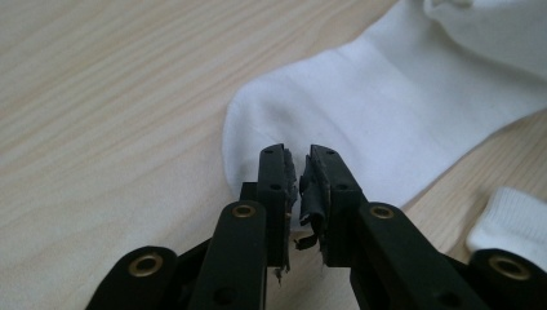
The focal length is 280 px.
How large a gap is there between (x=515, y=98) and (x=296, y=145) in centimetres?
12.4

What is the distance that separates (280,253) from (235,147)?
0.171 ft

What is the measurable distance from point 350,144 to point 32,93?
0.497 feet

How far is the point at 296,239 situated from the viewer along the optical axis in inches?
3.67

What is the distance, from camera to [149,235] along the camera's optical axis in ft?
0.357

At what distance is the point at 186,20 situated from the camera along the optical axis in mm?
157

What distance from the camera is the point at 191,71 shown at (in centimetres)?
14.2

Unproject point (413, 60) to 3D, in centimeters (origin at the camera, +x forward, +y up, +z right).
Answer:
(15.2, 5.2, 7.6)

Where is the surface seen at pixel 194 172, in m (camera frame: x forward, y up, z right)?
(0.120, -0.007, -0.034)

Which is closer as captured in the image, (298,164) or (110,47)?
(298,164)

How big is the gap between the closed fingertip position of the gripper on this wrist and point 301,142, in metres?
0.013

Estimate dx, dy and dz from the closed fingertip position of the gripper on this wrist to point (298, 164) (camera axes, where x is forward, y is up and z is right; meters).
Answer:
(-0.009, 0.004, 0.000)

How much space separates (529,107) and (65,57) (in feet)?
0.784

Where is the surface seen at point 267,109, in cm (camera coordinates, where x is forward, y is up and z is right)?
(11.7, 1.9, -0.2)

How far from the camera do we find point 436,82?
147 mm

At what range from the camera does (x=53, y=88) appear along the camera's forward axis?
0.441ft

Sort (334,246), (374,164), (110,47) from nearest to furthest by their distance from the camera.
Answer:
1. (334,246)
2. (374,164)
3. (110,47)

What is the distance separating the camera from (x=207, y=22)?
157mm

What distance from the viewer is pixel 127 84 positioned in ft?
0.450

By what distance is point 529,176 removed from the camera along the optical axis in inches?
4.97

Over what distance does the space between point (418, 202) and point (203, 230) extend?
91 millimetres

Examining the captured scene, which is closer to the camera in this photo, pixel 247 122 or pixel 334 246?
pixel 334 246

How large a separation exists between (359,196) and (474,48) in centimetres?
13.8

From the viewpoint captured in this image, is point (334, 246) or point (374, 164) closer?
point (334, 246)

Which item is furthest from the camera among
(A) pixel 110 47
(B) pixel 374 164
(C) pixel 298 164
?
(A) pixel 110 47

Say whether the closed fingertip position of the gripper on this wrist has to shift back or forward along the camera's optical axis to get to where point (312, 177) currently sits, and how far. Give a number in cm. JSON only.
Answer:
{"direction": "back", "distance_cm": 2.2}

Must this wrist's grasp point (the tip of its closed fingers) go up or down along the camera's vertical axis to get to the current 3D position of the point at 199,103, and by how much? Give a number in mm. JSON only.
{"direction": "up", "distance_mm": 32}
